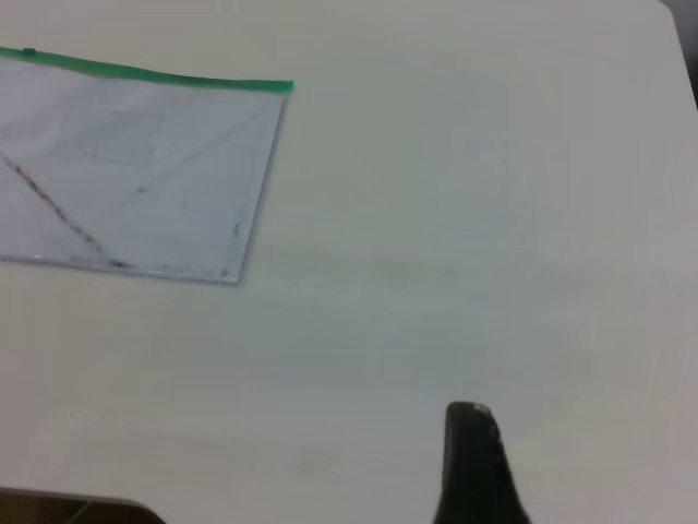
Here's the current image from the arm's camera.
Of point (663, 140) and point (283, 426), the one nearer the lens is point (283, 426).
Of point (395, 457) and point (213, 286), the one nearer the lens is point (395, 457).
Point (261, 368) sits 503 mm from the camera.
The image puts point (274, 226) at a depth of 568 mm.
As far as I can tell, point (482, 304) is 527 mm from the camera.
